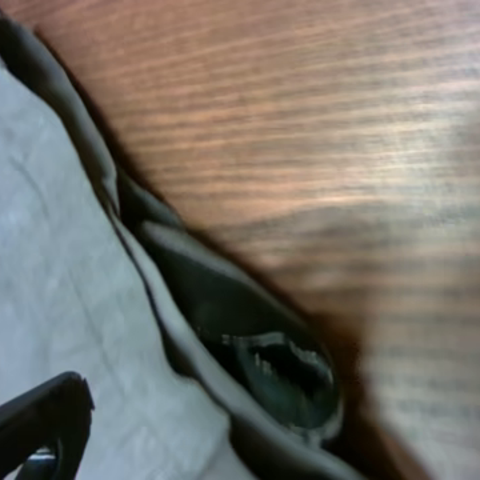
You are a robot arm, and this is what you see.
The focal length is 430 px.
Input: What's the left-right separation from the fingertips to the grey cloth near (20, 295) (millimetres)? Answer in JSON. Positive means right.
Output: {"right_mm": -131}
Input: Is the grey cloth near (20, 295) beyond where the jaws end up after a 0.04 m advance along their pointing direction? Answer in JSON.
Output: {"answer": true}
